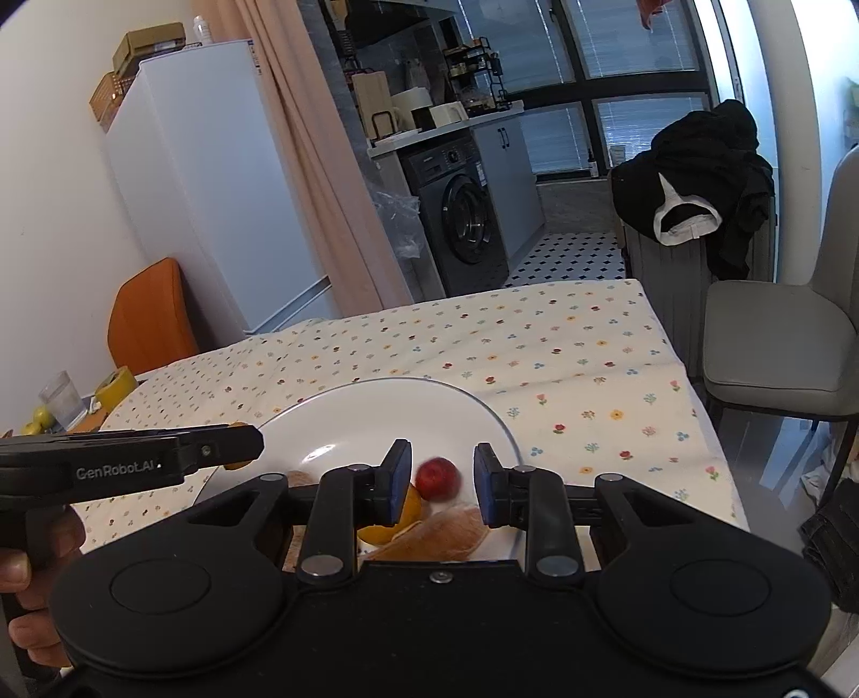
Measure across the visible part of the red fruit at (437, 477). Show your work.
Real size: about 2.4 cm
Edge pixels: (437, 457), (437, 501)
Size in the image = 501 - 457 = 44 px
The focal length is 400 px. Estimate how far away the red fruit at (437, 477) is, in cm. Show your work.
Depth = focal length * real size / size in the image = 400 * 2.4 / 44 = 21.8 cm
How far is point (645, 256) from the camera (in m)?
0.95
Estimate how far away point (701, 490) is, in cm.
15.3
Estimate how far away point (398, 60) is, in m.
2.06
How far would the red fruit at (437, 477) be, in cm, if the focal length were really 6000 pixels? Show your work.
Depth = focal length * real size / size in the image = 6000 * 2.4 / 44 = 327.3 cm
